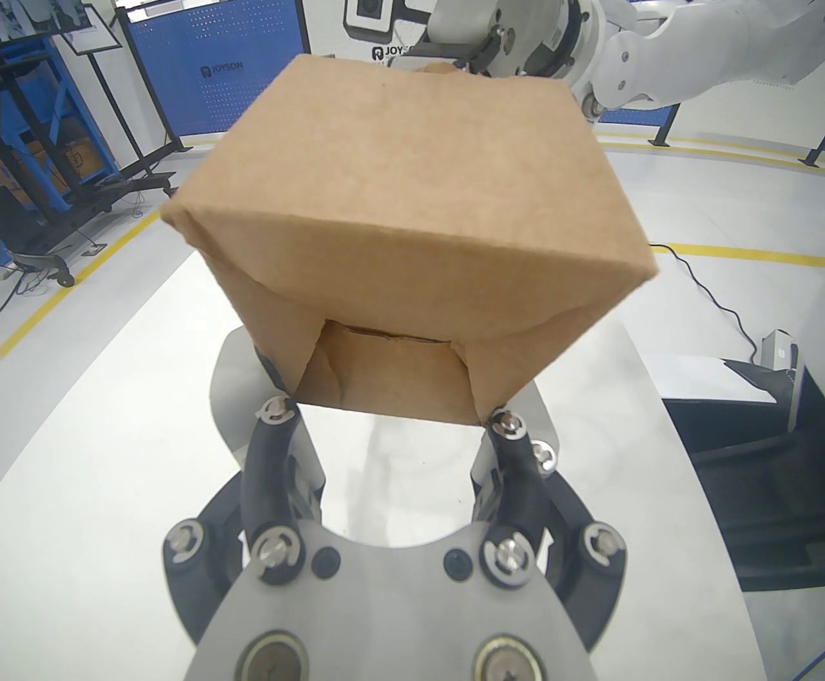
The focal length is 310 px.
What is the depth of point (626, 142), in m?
2.40
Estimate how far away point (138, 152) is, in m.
2.38
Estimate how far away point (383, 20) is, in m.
0.20
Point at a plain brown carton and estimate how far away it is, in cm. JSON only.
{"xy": [410, 240], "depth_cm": 4.7}
